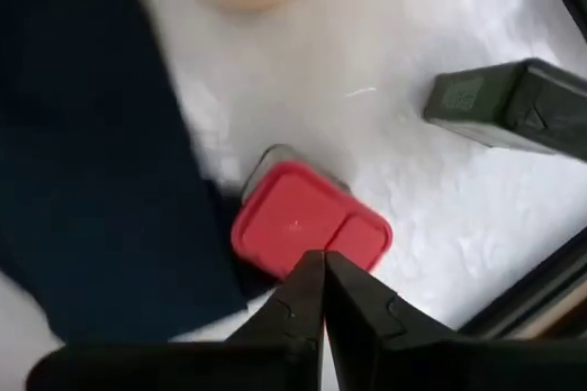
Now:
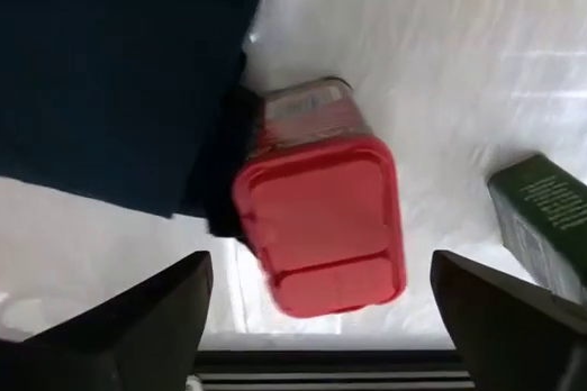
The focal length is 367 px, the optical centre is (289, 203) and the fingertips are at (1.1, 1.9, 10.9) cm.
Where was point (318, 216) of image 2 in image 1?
[292, 225]
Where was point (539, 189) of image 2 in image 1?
[448, 97]
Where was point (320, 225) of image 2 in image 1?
[298, 229]
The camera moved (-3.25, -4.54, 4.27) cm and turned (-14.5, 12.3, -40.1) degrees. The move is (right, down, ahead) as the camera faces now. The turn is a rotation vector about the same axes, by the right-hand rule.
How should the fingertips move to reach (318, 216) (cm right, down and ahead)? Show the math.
Match in image 1: (292, 225)
Lens distortion: small
With the camera's turn undone = (292, 225) rotated by (14.5, -12.3, 40.1) degrees = (234, 107)
Parallax in y = 107 - 216 = -109 px
Pixels from centre = 107 - 203 = -96 px
Depth = (focal length * move down - pixels from centre * move ahead) / parallax = (367 * (-4.54) - (-96) * 4.27) / (-109) = (-1666.18 - (-409.92)) / (-109) = -1256.26 / (-109) = 11.5 cm
Right of the camera = (x - centre x) * depth / focal length = (318 - 289) * 11.5 / 367 = 0.9 cm
Down from the camera = (y - centre y) * depth / focal length = (216 - 203) * 11.5 / 367 = 0.4 cm
Offset = (right, down, depth) - fingertips = (0.9, 0.4, 11.5) - (1.1, 1.9, 10.9) = (-0.2, -1.5, 0.6) cm
Is that point where the fingertips would close? maybe
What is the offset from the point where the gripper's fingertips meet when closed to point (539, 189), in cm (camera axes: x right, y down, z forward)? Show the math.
Match in image 1: (448, 97)
Lens distortion: small
With the camera's turn undone = (448, 97) rotated by (14.5, -12.3, 40.1) degrees = (434, 113)
Parallax in x = 434 - 539 = -105 px
Pixels from centre = 434 - 289 = 145 px
Depth = (focal length * move right - pixels from centre * move ahead) / parallax = (367 * (-3.25) - 145 * 4.27) / (-105) = (-1192.75 - 619.15) / (-105) = -1811.9 / (-105) = 17.3 cm
Right of the camera: about 12.0 cm
Down from the camera: about -0.7 cm
Offset = (right, down, depth) - fingertips = (12.0, -0.7, 17.3) - (1.1, 1.9, 10.9) = (10.9, -2.6, 6.4) cm
Is that point where the fingertips would close? no
